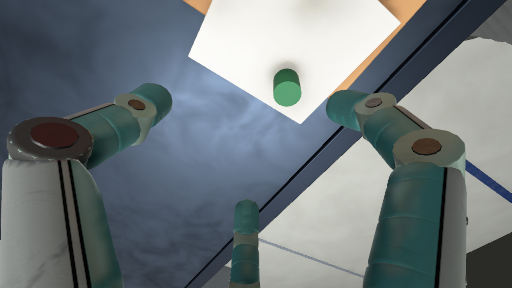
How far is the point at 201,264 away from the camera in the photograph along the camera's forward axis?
0.377m

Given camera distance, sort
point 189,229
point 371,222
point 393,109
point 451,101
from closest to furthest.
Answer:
1. point 393,109
2. point 189,229
3. point 451,101
4. point 371,222

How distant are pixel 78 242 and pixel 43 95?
231 mm

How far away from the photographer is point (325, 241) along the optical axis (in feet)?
5.832

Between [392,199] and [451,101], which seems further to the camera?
[451,101]

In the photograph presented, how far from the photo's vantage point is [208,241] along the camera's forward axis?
339 mm

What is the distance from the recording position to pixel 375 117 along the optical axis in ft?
0.292

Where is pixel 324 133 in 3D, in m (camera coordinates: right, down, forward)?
(0.071, -0.011, 0.231)

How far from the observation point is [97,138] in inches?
2.84

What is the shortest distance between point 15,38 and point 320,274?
2.436m

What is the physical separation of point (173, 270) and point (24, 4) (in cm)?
39.2

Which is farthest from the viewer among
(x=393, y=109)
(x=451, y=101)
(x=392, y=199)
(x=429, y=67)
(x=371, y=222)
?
(x=371, y=222)

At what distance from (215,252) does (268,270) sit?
6.375 feet

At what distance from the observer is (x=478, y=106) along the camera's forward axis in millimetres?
1121

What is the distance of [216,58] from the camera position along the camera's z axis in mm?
184

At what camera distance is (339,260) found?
76.54 inches

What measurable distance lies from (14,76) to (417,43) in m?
0.343

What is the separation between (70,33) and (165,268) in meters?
0.365

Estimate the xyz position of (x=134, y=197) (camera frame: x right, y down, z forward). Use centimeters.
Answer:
(-15.3, 6.8, 28.3)

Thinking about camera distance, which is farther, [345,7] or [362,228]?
[362,228]

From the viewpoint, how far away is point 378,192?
57.69 inches

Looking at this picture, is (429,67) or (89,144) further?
(429,67)

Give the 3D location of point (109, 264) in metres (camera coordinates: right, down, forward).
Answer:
(-0.033, 0.027, 0.050)
